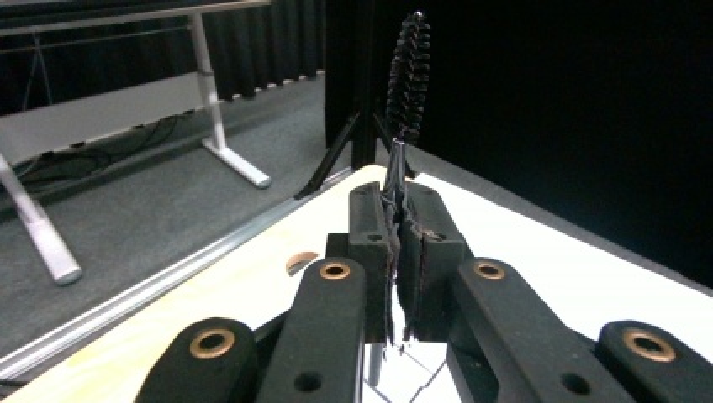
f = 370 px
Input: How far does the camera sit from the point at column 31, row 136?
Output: Looks like 48.0 in.
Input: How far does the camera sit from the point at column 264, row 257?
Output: Looks like 17.9 in.
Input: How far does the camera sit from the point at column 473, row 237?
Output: Looks like 18.6 in.
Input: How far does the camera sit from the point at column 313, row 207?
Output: Looks like 21.1 in.
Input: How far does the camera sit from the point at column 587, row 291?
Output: Looks like 16.2 in.
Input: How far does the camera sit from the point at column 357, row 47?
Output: Looks like 51.1 in.
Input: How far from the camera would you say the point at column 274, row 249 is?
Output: It's roughly 18.4 in from the lens.
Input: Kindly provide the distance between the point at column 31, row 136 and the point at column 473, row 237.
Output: Around 58.2 in, point to point.
